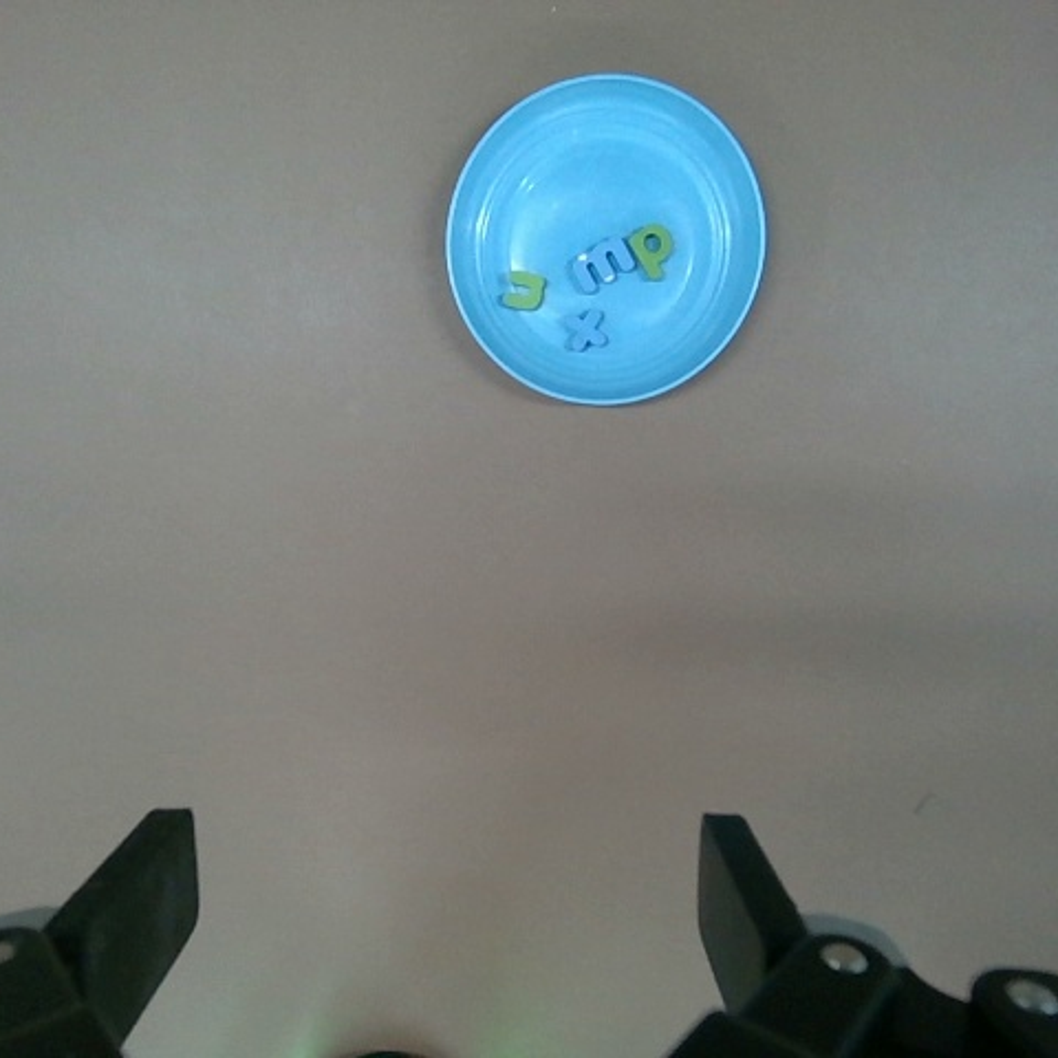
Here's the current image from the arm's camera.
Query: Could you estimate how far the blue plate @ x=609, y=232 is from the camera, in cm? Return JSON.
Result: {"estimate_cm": 55.1}
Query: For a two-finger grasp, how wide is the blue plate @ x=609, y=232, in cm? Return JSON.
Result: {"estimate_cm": 19.9}
